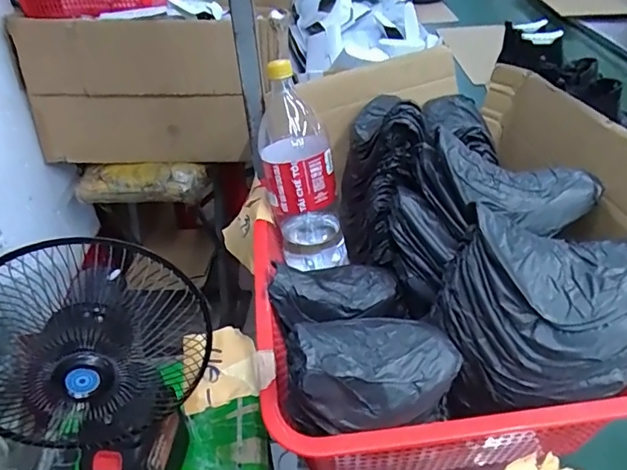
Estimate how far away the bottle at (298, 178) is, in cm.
68.3
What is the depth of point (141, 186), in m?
1.172
